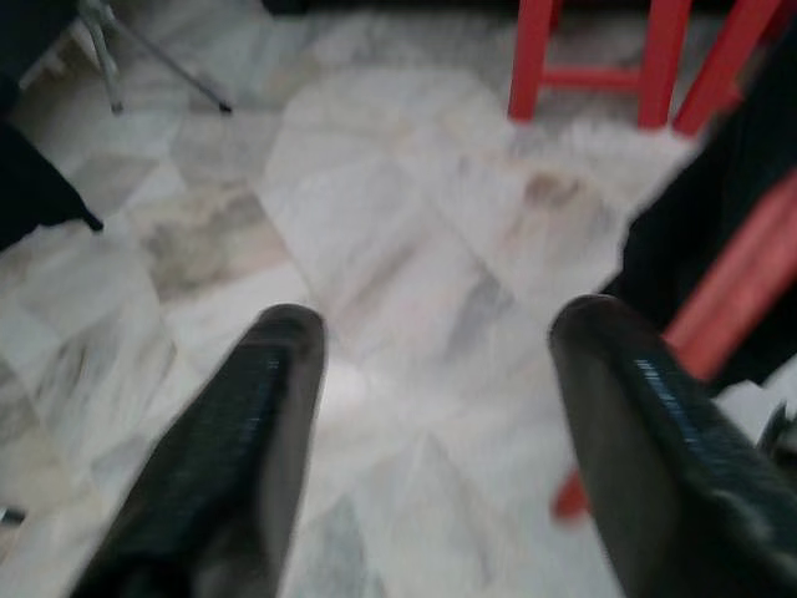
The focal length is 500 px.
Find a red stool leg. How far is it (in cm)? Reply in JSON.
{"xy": [735, 44], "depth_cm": 89.6}
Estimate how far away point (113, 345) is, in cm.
107.1
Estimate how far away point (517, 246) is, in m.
0.981
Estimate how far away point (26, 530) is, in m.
0.914
